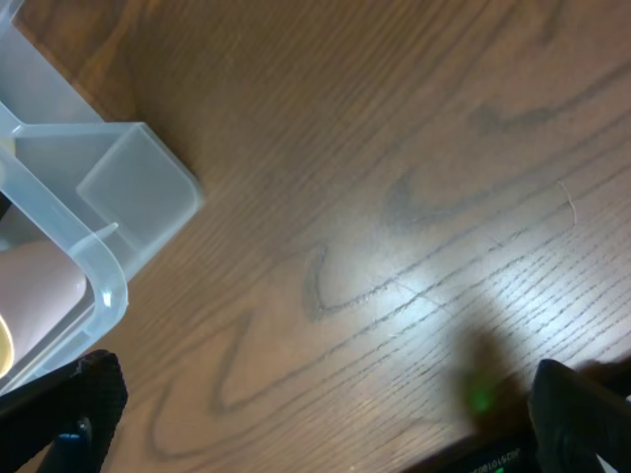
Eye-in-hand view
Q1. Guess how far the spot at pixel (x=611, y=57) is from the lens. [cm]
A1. 22.4

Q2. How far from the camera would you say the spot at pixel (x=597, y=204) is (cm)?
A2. 25.2

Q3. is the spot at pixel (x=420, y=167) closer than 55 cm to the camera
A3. Yep.

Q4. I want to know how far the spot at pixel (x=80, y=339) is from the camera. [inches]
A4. 7.1

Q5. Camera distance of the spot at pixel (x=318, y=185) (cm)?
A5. 27.9

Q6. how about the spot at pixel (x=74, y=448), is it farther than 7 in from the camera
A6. Nope.

